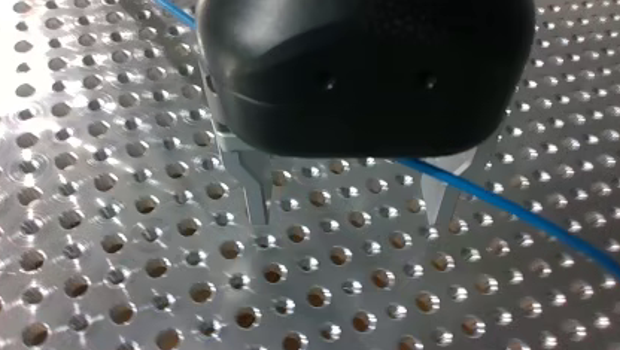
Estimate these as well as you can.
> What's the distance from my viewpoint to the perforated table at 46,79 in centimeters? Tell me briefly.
That's 21.4 cm.
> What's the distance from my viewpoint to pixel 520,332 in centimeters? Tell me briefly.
I'd say 18.2 cm.
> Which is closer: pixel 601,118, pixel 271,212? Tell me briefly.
That would be pixel 271,212.
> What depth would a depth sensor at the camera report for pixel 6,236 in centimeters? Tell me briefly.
17.4 cm or so.
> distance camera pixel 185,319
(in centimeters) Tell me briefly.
Around 16.7 cm.
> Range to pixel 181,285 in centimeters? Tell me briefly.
It's 17.3 cm away.
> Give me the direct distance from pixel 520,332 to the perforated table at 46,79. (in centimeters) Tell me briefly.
It comes to 23.7 cm.
